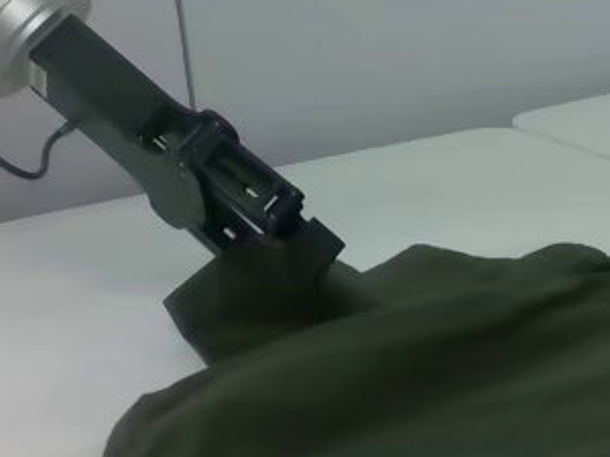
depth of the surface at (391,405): 46.1 cm
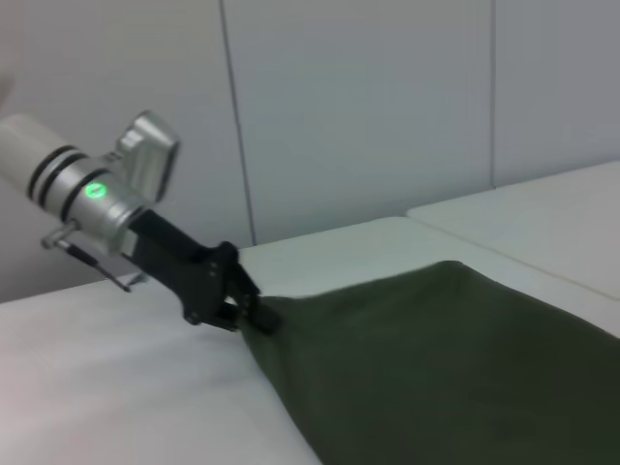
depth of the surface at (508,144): 93.5 cm
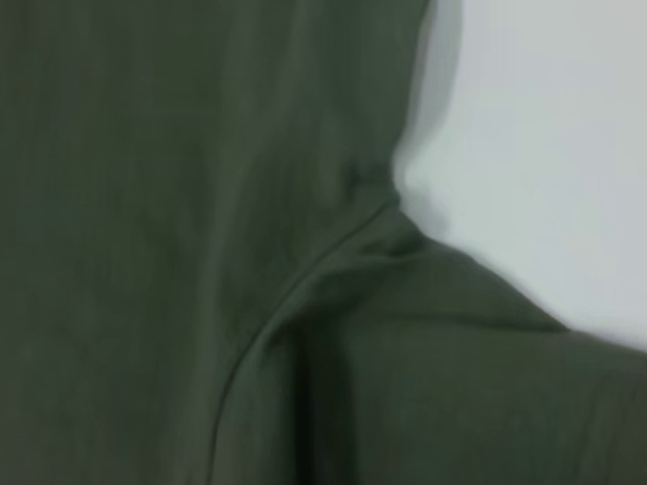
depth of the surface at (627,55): 25.3 cm
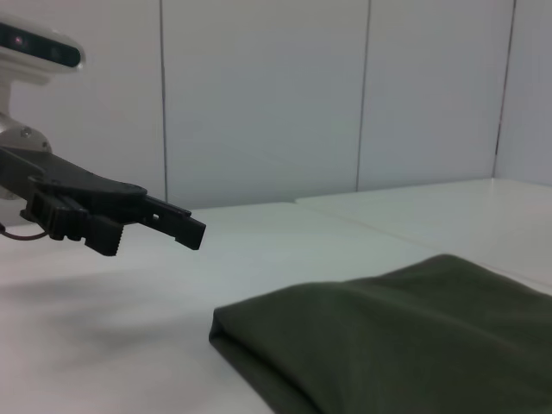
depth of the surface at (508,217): 85.0 cm
